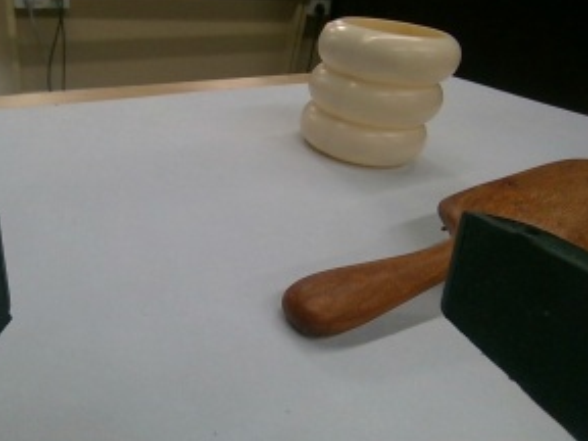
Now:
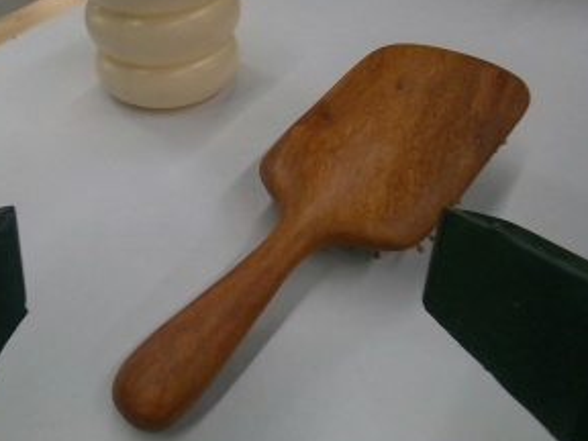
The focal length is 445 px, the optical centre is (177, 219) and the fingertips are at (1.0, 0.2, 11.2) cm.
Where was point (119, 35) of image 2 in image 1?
[335, 91]
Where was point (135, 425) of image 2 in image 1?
[296, 329]
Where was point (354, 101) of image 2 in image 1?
[542, 180]
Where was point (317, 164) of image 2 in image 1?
[499, 208]
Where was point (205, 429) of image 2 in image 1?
[353, 354]
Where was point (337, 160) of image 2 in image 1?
[520, 209]
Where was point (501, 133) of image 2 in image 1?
out of view
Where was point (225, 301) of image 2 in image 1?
[397, 268]
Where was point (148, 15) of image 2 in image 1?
[366, 80]
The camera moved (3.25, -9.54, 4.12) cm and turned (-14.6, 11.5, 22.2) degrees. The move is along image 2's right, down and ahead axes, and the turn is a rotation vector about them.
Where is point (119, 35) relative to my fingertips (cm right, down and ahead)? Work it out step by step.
In image 1: (335, 91)
Lens distortion: small
With the camera's turn undone = (335, 91) rotated by (14.6, -11.5, -22.2) degrees = (168, -74)
Parallax in y = -74 - 35 = -109 px
Pixels from centre = -74 - 219 = -293 px
Depth = (focal length * move down - pixels from centre * move ahead) / parallax = (445 * (-9.54) - (-293) * 4.12) / (-109) = (-4245.3 - (-1207.16)) / (-109) = -3038.14 / (-109) = 27.9 cm
Right of the camera = (x - centre x) * depth / focal length = (119 - 177) * 27.9 / 445 = -3.6 cm
Down from the camera = (y - centre y) * depth / focal length = (35 - 219) * 27.9 / 445 = -11.5 cm
From the fingertips = (right, down, depth) - fingertips = (-3.6, -11.5, 27.9) - (1.0, 0.2, 11.2) = (-4.6, -11.7, 16.7) cm
Between the fingers? no
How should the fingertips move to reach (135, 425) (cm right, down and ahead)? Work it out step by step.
In image 1: (296, 329)
Lens distortion: small
With the camera's turn undone = (296, 329) rotated by (14.6, -11.5, -22.2) degrees = (214, 181)
Parallax in y = 181 - 425 = -244 px
Pixels from centre = 181 - 219 = -38 px
Depth = (focal length * move down - pixels from centre * move ahead) / parallax = (445 * (-9.54) - (-38) * 4.12) / (-244) = (-4245.3 - (-156.56)) / (-244) = -4088.74 / (-244) = 16.8 cm
Right of the camera = (x - centre x) * depth / focal length = (135 - 177) * 16.8 / 445 = -1.6 cm
Down from the camera = (y - centre y) * depth / focal length = (425 - 219) * 16.8 / 445 = 7.8 cm
From the fingertips = (right, down, depth) - fingertips = (-1.6, 7.8, 16.8) - (1.0, 0.2, 11.2) = (-2.6, 7.6, 5.6) cm
Between the fingers? no
